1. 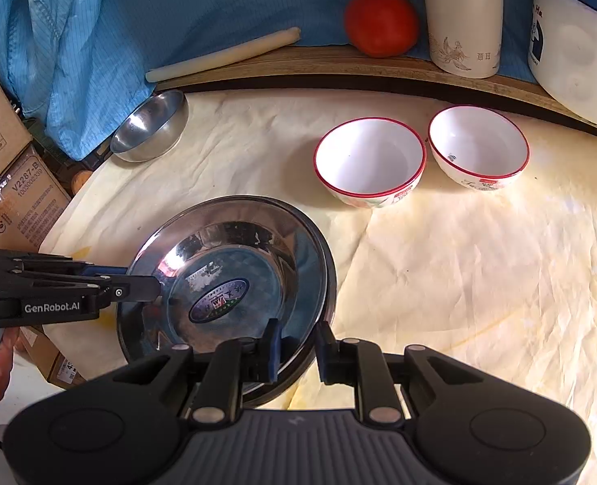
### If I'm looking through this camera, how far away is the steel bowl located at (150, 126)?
37.4 centimeters

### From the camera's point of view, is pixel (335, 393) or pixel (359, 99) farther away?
pixel (359, 99)

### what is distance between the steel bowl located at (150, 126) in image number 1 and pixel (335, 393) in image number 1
40.9 centimeters

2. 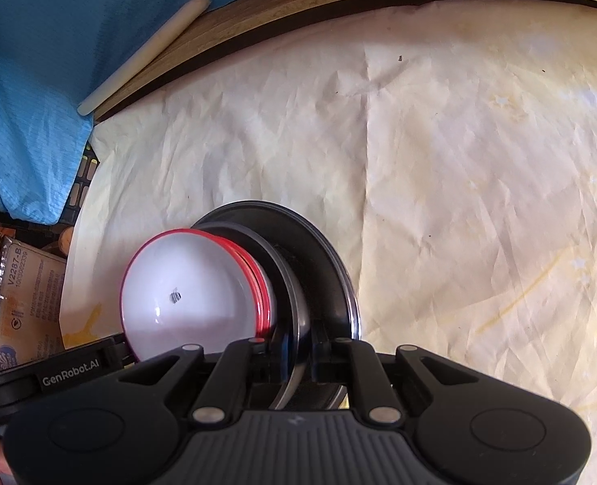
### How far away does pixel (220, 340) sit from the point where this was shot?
13.1 centimeters

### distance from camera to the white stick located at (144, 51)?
22.8 centimeters

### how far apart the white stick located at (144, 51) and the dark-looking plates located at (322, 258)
27.5 centimeters

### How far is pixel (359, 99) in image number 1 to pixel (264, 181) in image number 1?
13.7 centimeters

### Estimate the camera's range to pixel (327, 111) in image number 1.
30.5 centimeters

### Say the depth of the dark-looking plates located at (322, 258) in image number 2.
14.4 centimeters

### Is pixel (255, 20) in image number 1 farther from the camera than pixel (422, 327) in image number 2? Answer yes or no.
yes

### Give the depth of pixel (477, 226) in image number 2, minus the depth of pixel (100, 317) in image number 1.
-9.9 centimeters

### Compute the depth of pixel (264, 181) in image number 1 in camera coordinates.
28.2 centimeters

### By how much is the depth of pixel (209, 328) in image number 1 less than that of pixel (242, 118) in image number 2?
7.1 centimeters

